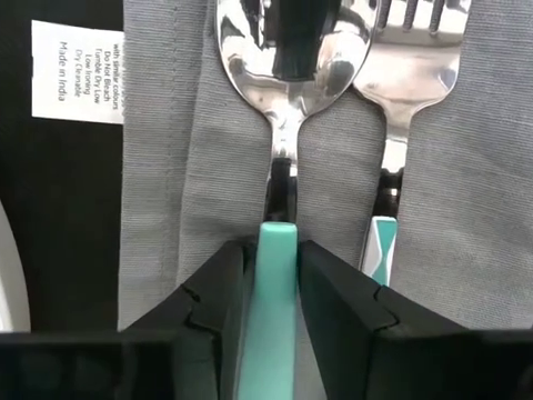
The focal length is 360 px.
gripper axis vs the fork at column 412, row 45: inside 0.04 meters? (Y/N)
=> N
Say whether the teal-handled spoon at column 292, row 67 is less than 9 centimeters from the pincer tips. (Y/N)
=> Y
